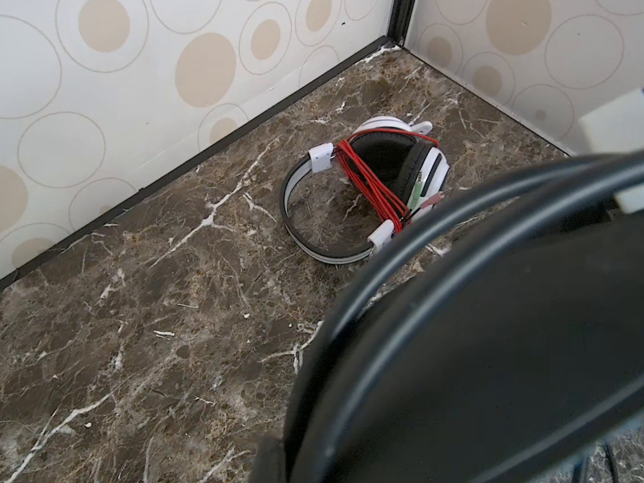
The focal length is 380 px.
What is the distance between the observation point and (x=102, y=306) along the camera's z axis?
467 mm

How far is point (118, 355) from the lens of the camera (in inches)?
17.28

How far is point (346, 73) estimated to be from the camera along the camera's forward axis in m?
0.700

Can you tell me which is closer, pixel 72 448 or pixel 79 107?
pixel 72 448

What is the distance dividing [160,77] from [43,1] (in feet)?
0.505

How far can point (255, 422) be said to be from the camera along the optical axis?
1.359ft

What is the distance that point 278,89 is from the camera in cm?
67.5

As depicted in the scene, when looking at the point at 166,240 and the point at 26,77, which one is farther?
the point at 166,240

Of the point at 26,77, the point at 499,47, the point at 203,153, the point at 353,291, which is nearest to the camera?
the point at 353,291

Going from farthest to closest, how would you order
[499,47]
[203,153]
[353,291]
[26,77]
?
[499,47]
[203,153]
[26,77]
[353,291]

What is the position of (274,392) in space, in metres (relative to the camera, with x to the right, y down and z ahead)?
(-0.056, 0.162, 0.430)

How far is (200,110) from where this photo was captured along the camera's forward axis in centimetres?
57.9

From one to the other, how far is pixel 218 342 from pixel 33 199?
304 mm

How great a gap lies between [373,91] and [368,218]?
25.6 cm

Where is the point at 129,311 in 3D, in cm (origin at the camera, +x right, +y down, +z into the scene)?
(-24.7, 8.4, 46.5)

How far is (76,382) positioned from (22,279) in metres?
0.166

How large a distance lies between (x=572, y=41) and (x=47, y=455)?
0.870m

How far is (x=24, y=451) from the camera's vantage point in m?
0.385

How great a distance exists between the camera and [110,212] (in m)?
0.544

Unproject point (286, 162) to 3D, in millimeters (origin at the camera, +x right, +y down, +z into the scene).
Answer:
(-58, -116, 594)

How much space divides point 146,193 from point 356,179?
323 millimetres

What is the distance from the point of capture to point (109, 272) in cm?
48.8

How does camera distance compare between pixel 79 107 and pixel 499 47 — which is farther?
pixel 499 47
